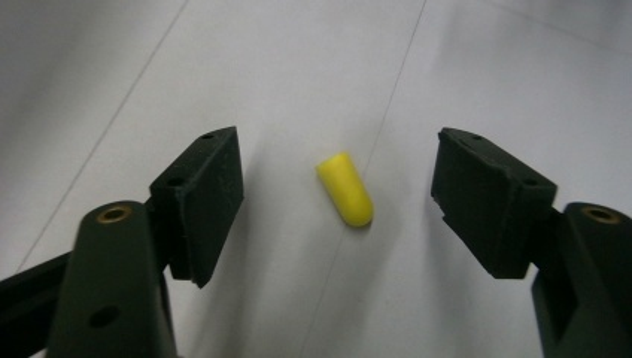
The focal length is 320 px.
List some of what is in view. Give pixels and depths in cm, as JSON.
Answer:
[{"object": "small yellow foam earplug", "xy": [345, 188], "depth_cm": 10.5}]

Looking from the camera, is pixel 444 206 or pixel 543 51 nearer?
pixel 444 206

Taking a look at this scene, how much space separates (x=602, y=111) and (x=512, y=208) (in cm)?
10.8

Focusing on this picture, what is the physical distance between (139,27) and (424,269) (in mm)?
140

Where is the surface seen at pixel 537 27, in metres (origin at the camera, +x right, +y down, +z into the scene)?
(0.099, -0.068, 0.144)

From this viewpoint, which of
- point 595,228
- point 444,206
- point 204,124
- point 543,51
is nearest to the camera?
point 595,228

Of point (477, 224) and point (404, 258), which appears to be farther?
point (404, 258)

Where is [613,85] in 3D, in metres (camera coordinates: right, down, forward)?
(0.128, -0.040, 0.139)

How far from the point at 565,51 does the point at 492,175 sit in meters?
0.112

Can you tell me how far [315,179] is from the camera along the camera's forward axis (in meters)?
0.116

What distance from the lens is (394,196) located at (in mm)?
117

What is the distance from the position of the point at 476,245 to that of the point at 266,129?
0.078 metres

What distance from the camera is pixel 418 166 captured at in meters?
0.121

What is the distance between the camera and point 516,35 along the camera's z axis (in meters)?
0.142

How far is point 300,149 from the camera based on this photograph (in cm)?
11.8

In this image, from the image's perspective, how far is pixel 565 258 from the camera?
0.197 feet

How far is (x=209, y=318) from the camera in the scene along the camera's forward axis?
0.329 feet

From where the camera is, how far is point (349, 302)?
0.105 metres
